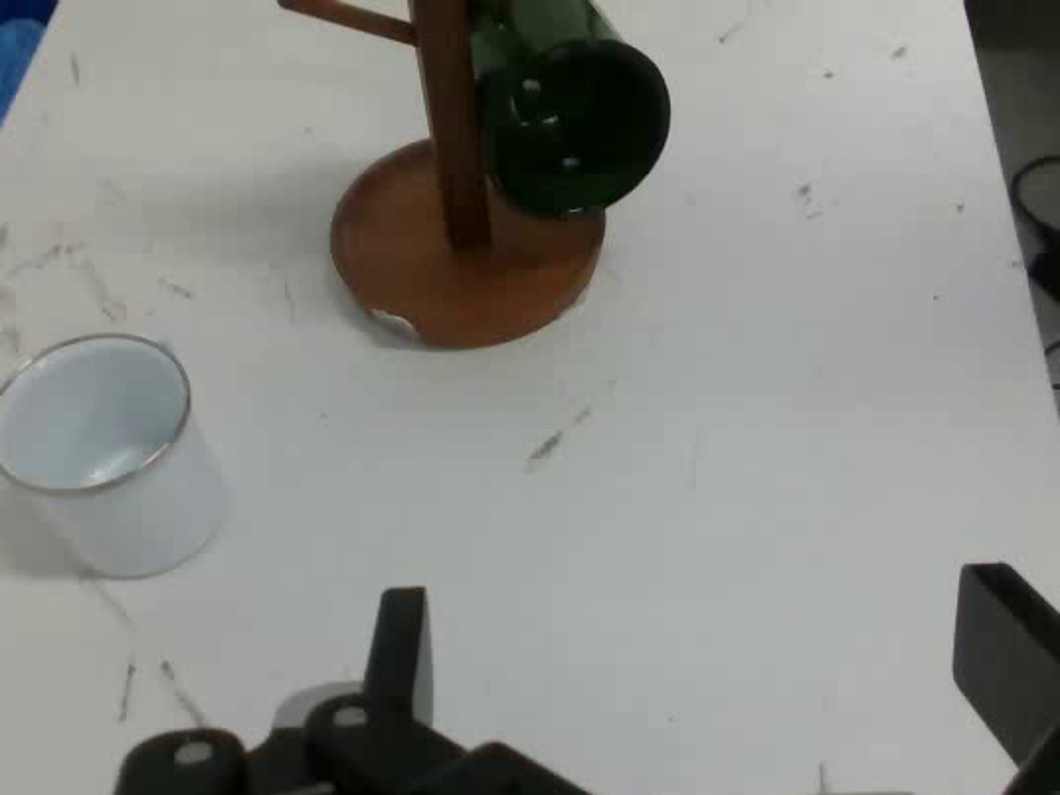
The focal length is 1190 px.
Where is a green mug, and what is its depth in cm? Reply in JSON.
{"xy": [568, 109], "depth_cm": 56.8}
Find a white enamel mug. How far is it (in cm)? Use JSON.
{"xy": [105, 455], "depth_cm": 58.6}
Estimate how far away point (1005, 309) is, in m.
0.596
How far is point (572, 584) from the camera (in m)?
0.533
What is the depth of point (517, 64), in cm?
52.5
